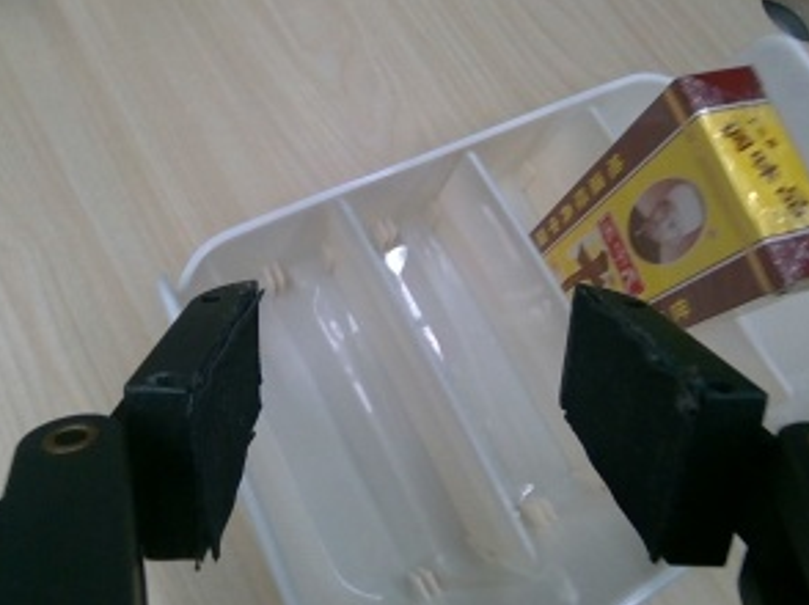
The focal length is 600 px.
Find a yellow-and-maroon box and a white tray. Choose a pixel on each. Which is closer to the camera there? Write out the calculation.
Yellow-and-maroon box: pixel (692, 226), depth ≈ 16.0 cm
White tray: pixel (430, 504), depth ≈ 22.5 cm
Compare the depths: 16.0 < 22.5
Closer to the camera: yellow-and-maroon box
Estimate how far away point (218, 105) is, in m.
0.273
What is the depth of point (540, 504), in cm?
23.1
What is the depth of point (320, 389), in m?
0.233
